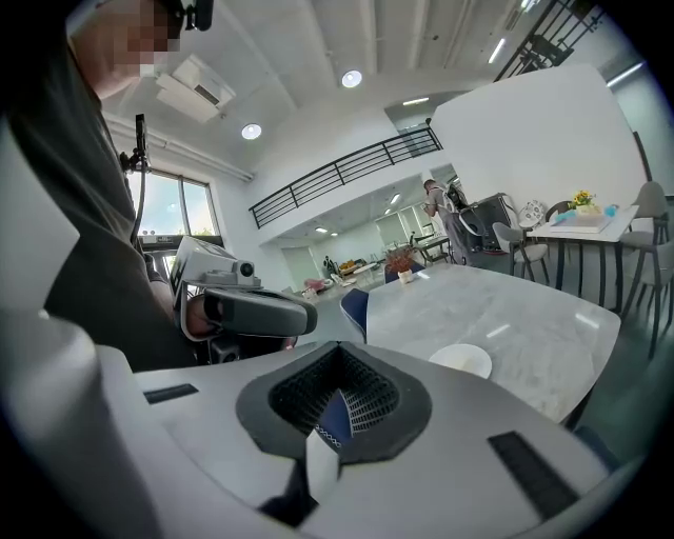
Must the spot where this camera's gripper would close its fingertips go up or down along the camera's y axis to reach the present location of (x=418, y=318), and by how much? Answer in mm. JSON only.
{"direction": "down", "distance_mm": 159}

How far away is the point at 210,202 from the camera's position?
12.424 feet

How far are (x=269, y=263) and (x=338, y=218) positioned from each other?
2838 mm

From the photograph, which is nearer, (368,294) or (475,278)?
(475,278)

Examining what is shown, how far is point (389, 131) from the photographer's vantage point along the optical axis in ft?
12.80

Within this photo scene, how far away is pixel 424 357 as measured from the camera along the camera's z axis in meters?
0.37

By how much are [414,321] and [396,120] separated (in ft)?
20.33

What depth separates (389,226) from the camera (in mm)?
7488

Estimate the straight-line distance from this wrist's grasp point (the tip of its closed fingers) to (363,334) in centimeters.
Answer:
76.4

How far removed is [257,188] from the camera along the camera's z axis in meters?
4.76

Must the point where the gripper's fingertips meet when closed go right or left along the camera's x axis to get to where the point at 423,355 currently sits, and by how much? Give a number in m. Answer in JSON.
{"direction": "right", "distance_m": 0.242}

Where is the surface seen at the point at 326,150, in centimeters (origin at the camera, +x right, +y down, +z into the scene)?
(-36.4, -346.2, 424.8)

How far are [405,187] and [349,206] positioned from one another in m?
1.98

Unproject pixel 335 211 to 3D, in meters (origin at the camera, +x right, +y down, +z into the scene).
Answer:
(-0.108, -1.604, 4.692)

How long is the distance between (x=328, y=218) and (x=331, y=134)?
2.71 metres

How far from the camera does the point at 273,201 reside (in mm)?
4706

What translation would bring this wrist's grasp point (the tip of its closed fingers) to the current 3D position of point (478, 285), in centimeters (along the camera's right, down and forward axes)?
(61.2, 4.1, 45.6)

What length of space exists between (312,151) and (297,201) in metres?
1.68

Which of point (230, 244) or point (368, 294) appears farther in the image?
point (230, 244)

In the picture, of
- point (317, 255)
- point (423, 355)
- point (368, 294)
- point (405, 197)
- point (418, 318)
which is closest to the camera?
point (423, 355)

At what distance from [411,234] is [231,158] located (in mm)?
8060

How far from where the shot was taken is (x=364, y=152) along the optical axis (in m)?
4.11

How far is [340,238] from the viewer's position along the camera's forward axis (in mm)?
7969

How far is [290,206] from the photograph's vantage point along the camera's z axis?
4680 millimetres

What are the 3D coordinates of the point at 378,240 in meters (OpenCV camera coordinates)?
(1.946, -1.163, 7.699)

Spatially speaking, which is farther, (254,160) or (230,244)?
(254,160)

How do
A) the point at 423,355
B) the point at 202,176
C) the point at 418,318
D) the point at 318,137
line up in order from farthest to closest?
the point at 318,137
the point at 202,176
the point at 418,318
the point at 423,355
